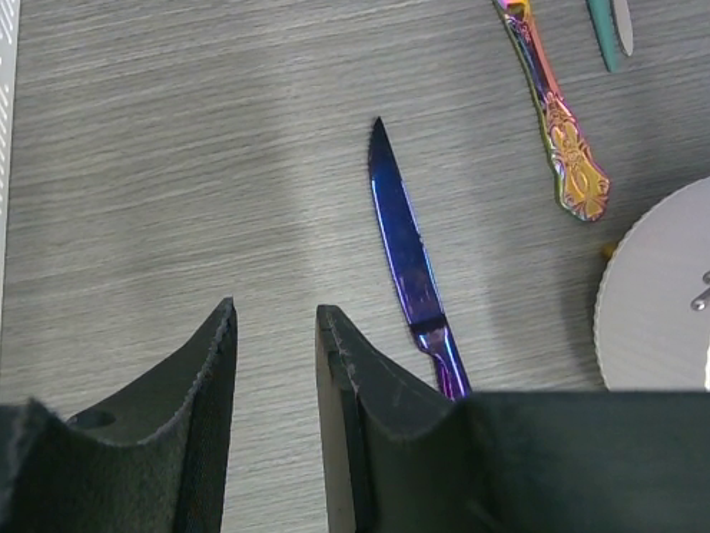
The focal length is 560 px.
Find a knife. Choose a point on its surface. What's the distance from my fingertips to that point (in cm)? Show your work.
Where the fingertips would meet: at (280, 315), depth ~ 14.9 cm
Knife: at (408, 258), depth ~ 27.9 cm
Ahead = object depth - fingertip depth = 27.9 - 14.9 = 13.0 cm
Right of the fingertips ~ 6.1 cm
Down from the fingertips ~ -1.2 cm
Straight-line distance = sqrt(ahead**2 + right**2 + down**2) = sqrt(13.0**2 + 6.1**2 + (-1.2)**2) = 14.4 cm
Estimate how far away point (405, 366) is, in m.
0.29
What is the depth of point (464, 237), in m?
0.28
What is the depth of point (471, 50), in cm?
27.5
